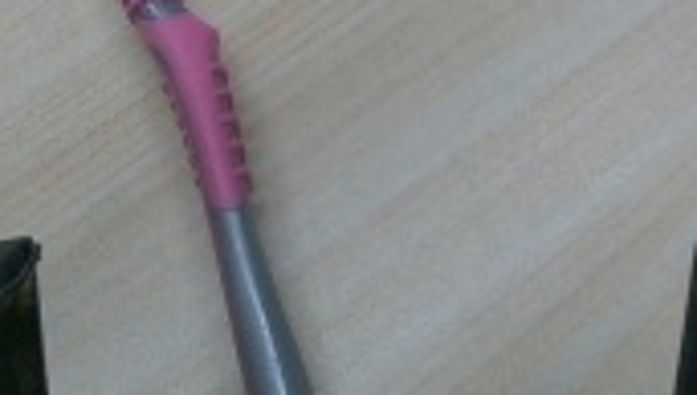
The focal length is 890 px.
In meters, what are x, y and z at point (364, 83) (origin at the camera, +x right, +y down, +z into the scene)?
(0.003, -0.019, 0.150)

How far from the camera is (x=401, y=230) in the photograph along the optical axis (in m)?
0.14

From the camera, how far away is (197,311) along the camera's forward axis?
0.14 meters

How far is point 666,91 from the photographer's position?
0.469 feet

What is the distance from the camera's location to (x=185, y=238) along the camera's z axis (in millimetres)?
141

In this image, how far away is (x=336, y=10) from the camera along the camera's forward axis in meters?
0.16

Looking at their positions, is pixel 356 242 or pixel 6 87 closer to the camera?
pixel 356 242

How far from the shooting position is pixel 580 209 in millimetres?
136

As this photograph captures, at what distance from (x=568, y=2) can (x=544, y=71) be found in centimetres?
1.4

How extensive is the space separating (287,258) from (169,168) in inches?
1.05

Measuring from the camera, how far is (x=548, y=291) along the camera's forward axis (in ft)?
0.43

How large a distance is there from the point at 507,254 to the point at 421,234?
0.043 feet

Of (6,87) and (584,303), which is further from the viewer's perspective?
(6,87)

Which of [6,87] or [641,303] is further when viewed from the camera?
[6,87]

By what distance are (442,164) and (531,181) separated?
1.4cm

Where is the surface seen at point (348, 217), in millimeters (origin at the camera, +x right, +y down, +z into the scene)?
(0, 3, 140)

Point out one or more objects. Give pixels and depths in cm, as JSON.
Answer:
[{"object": "toothbrush", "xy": [218, 144], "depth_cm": 13.9}]

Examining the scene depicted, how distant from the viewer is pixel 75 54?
0.16 meters
